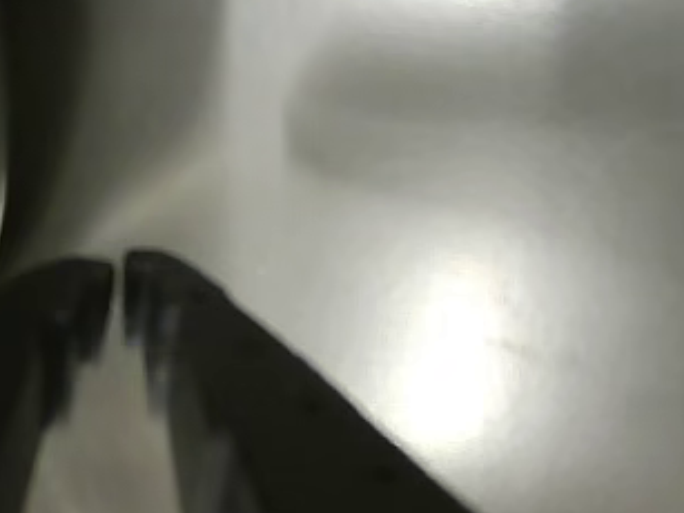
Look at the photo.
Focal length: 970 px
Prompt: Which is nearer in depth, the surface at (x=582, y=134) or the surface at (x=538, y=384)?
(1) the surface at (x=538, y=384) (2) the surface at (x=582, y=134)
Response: (2)

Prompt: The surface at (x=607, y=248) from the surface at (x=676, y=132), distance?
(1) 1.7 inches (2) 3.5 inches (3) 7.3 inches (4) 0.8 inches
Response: (4)

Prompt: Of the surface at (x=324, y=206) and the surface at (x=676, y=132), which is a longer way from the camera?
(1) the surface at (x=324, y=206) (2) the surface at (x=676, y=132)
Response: (1)

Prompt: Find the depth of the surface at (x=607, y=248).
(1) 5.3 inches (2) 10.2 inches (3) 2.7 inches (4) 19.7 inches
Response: (1)

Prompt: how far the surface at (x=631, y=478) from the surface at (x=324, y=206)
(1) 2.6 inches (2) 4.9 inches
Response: (1)

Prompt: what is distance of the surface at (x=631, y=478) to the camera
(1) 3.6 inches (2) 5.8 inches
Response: (2)

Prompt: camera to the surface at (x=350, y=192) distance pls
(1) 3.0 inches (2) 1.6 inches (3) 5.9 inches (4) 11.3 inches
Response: (3)

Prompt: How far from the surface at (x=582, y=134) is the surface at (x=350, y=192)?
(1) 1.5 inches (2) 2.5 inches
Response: (1)

